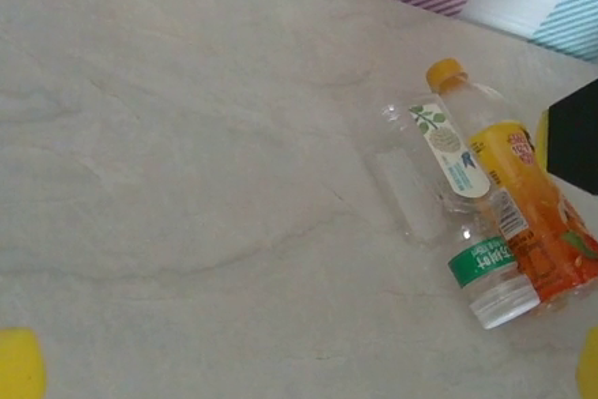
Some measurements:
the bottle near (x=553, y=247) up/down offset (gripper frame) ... 13.1 cm down.
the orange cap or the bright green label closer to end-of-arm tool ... The bright green label.
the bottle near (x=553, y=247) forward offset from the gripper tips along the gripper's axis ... 21.3 cm.
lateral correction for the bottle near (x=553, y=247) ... Right.
